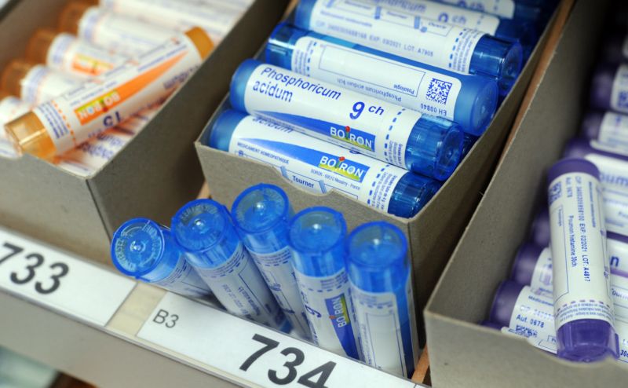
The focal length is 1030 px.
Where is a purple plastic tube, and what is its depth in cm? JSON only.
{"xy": [579, 262], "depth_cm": 31.4}
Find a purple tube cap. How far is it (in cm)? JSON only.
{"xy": [587, 341], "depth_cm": 29.4}
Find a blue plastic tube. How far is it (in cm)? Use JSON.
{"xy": [385, 76], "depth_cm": 32.5}
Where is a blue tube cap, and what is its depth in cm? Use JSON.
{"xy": [318, 241], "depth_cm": 28.0}
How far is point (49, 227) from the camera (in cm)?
35.2
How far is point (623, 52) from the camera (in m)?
0.38
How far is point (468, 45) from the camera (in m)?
0.33
